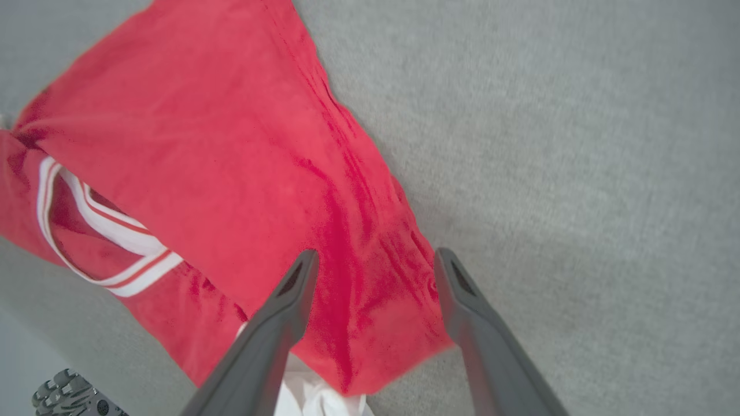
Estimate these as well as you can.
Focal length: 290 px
### In this image, which is closer: the point at (85, 145) or the point at (429, 312)? Return JSON.
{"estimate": "point at (429, 312)"}

### From the camera, how far is the point at (324, 81), in centimeters? Return JSON.
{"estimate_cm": 18.1}

### Say the depth of the point at (296, 226). Measure in centimeters. Return JSON.
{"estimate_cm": 16.2}

### How much distance separates the camera from the point at (433, 83), in centimeters? Return JSON.
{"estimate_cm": 17.7}

### Let me know the depth of the point at (155, 208). Measure in centimeters. Return JSON.
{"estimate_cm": 17.9}

### Say how far the point at (429, 312) is from the point at (324, 81). Measure in centimeters. Return JSON.
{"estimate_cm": 15.1}

### Find the distance between the point at (467, 223) and the camera. Measure in centimeters. Return JSON.
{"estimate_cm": 16.0}

